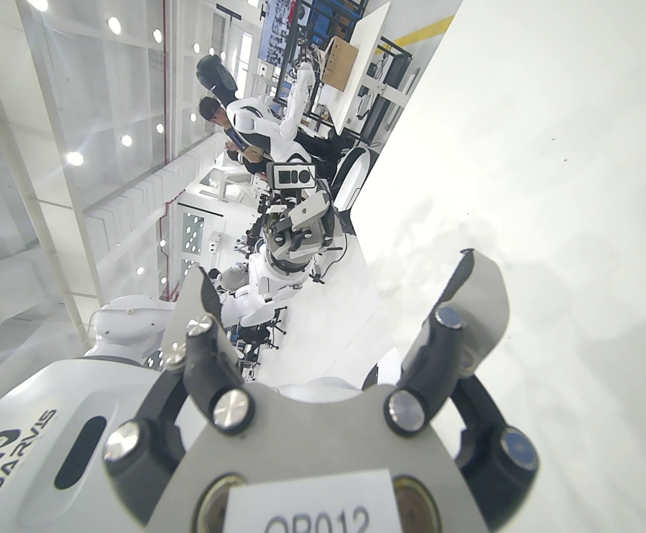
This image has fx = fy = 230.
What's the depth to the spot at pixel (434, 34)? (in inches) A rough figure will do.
68 in

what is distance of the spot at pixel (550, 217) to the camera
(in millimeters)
196 mm

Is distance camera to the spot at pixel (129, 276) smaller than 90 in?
No

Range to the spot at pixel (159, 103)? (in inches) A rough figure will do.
168 in

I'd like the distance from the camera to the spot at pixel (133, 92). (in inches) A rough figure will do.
147 in

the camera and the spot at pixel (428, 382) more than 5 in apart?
No

